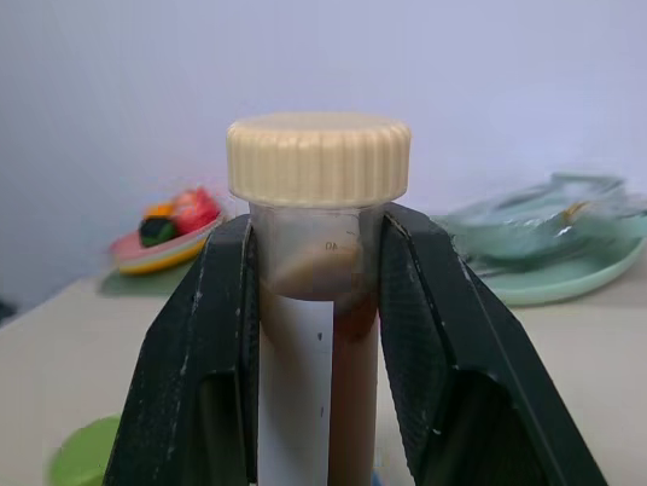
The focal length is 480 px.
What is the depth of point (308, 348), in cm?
8.6
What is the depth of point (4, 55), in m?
0.90
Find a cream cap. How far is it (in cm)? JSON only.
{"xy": [299, 160], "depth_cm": 7.4}
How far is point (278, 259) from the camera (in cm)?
8.5
